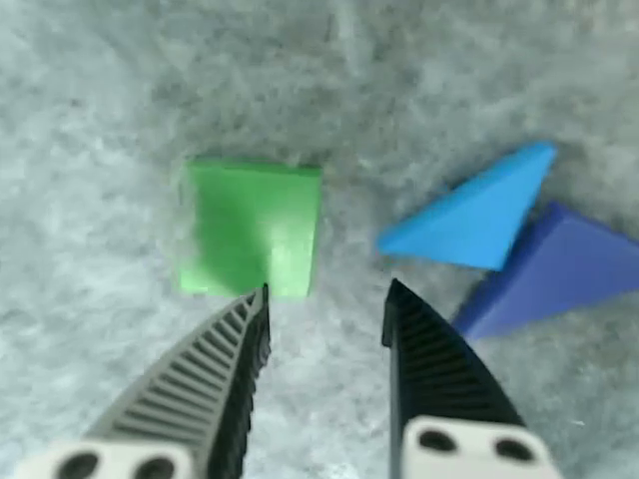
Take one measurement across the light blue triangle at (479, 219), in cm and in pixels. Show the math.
True span ≈ 2.3 cm
Edges: (458, 185), (505, 260)
Span in the image = √((505 − 458)² + (260 − 185)²) = 89 px
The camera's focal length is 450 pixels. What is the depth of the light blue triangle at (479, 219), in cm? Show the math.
Distance from the camera = focal length × true span / span in the image = 450 × 2.3 / 89 = 11.6 cm
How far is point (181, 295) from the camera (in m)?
0.123
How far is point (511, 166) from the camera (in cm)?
10.5
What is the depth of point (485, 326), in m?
0.125
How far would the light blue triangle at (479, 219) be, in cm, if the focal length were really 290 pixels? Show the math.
Distance from the camera = focal length × true span / span in the image = 290 × 2.3 / 89 = 7.5 cm
